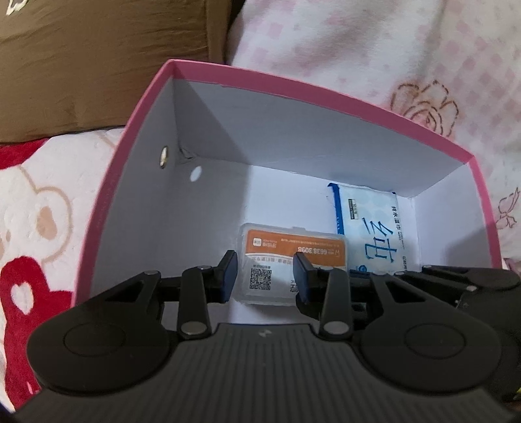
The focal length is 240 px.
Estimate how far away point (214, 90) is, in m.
0.15
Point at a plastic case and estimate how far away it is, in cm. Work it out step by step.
Location: (266, 249)
Opposite edges: (287, 305), (294, 227)
Apparent size = sqrt((294 - 287)^2 + (305 - 227)^2) = 78 px
Physical size ≈ 5.8 cm
Depth = focal length * physical size / apparent size = 240 * 5.8 / 78 = 17.8 cm
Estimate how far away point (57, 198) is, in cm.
17.1
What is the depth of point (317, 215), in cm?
22.7
